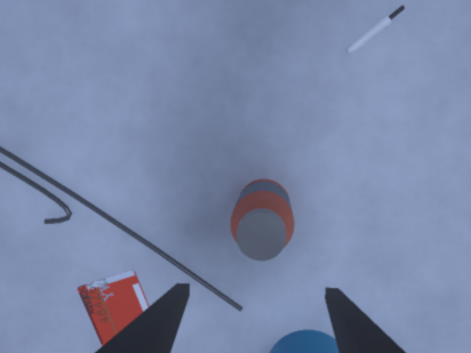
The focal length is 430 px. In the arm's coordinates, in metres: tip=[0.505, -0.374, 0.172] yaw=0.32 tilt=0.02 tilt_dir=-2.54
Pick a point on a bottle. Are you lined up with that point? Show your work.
Bottle: pixel (262, 219)
Where the gripper would land: (261, 237)
Error right in the image ≈ 0.000 m
Error up in the image ≈ 0.010 m
Image right, in the arm's axes = (cos(yaw), sin(yaw)) = (cos(0.32), sin(0.32)) = (0.949, 0.315)
Image up, in the arm's axes = (-sin(yaw), cos(yaw)) = (-0.315, 0.949)
Move = error right · image right + error up · image up = 0.000 · (0.949, 0.315) + 0.010 · (-0.315, 0.949) = (-0.003, 0.009) m
New position = tip + move = (0.505, -0.374) + (-0.003, 0.009) = (0.502, -0.365) m
Distance to move = √((-0.003)² + 0.009²) = 0.009 m
Lined up (within 0.02 m)? 0.009 < 0.02, so yes
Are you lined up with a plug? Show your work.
Plug: pixel (373, 31)
Where the gripper would land: (261, 237)
Error right in the image ≈ 0.077 m
Error up in the image ≈ 0.136 m
Image right, in the arm's axes = (cos(yaw), sin(yaw)) = (cos(0.32), sin(0.32)) = (0.949, 0.315)
Image up, in the arm's axes = (-sin(yaw), cos(yaw)) = (-0.315, 0.949)
Move = error right · image right + error up · image up = 0.077 · (0.949, 0.315) + 0.136 · (-0.315, 0.949) = (0.030, 0.153) m
New position = tip + move = (0.505, -0.374) + (0.030, 0.153) = (0.535, -0.221) m
Distance to move = √(0.030² + 0.153²) = 0.156 m
Lined up (within 0.02 m)? 0.156 ≥ 0.02, so no
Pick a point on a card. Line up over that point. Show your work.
Card: pixel (113, 303)
Where the gripper would land: (261, 237)
Error right in the image ≈ -0.129 m
Error up in the image ≈ -0.092 m
Image right, in the arm's axes = (cos(yaw), sin(yaw)) = (cos(0.32), sin(0.32)) = (0.949, 0.315)
Image up, in the arm's axes = (-sin(yaw), cos(yaw)) = (-0.315, 0.949)
Move = error right · image right + error up · image up = -0.129 · (0.949, 0.315) + (-0.092) · (-0.315, 0.949) = (-0.093, -0.128) m
New position = tip + move = (0.505, -0.374) + (-0.093, -0.128) = (0.412, -0.502) m
Distance to move = √((-0.093)² + (-0.128)²) = 0.158 m
Already lined up (within 0.02 m)? 0.158 ≥ 0.02, so no
